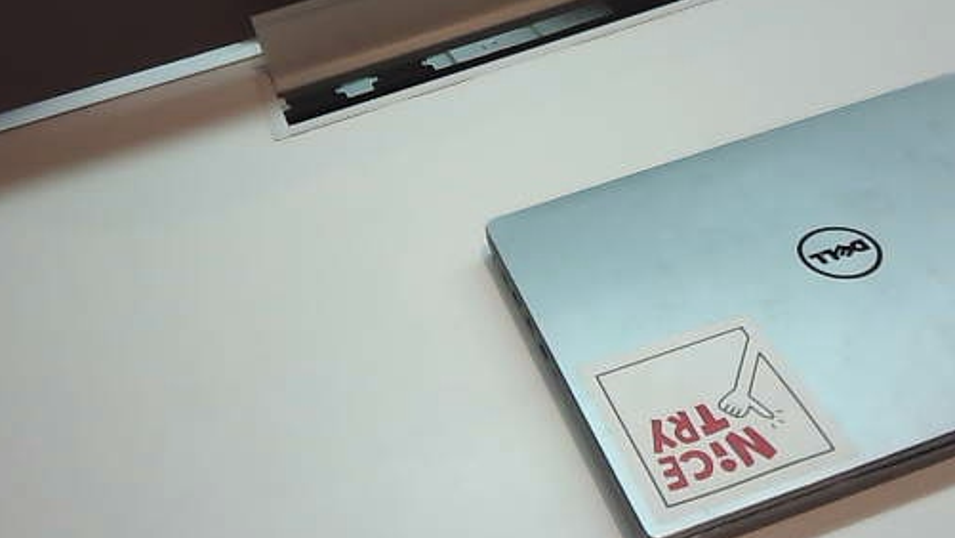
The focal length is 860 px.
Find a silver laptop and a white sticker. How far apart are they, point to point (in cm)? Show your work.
Silver laptop: at (788, 315), depth ≈ 42.6 cm
White sticker: at (715, 418), depth ≈ 38.8 cm
Difference in the image plane ≈ 6.3 cm
Depth difference = 42.6 − 38.8 = 3.8 cm
Total distance = √(difference in the image plane² + depth difference²) = √(6.3² + 3.8²) = 7.4 cm
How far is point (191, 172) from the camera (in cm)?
66.1
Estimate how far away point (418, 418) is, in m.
0.443
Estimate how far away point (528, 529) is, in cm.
38.5
